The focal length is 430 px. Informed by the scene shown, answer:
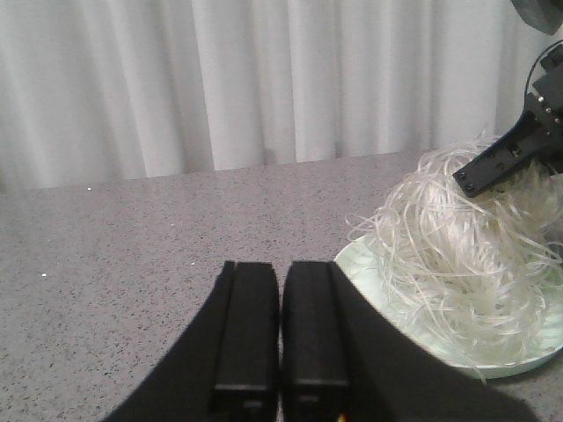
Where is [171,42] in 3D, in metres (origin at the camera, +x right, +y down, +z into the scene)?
(-0.166, -0.222, 0.647)

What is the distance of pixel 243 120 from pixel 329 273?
1.948 ft

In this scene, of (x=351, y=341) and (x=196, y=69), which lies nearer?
(x=351, y=341)

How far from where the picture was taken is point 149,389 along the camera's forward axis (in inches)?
2.54

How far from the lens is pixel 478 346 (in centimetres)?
28.3

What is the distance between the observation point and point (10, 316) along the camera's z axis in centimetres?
39.3

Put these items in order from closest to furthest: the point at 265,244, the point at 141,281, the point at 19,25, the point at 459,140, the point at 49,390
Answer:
the point at 49,390
the point at 141,281
the point at 265,244
the point at 19,25
the point at 459,140

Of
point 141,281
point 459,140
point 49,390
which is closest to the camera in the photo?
point 49,390

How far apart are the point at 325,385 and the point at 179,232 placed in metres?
0.459

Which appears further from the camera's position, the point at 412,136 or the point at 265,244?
the point at 412,136

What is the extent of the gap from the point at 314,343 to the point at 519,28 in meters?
0.726

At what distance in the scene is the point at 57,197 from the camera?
664 millimetres

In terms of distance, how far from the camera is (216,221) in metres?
0.531

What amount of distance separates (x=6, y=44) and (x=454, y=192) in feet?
2.091

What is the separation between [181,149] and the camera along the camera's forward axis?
70.7cm

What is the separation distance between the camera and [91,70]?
25.78 inches

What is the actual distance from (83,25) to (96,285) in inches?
15.89

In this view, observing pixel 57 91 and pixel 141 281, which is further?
pixel 57 91

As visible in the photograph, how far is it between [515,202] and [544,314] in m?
0.080

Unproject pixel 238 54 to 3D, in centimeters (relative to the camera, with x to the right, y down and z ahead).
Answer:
(-6.4, -20.4, 64.1)

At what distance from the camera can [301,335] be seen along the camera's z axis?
3.35 inches

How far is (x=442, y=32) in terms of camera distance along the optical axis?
651mm

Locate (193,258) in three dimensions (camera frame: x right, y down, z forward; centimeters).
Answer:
(-9.4, 7.1, 45.5)
